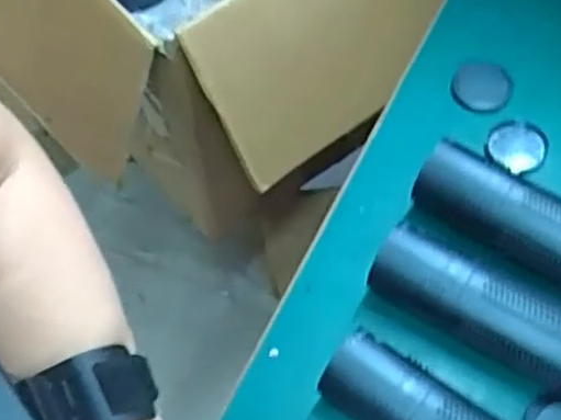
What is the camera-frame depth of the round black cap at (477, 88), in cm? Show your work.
Opposite edges: (450, 87), (512, 87)
Actual size across the view ~ 5.5 cm
Size in the image = 512 - 450 = 62 px
Focal length ~ 740 px
Distance = focal length * actual size / size in the image = 740 * 5.5 / 62 = 65.6 cm
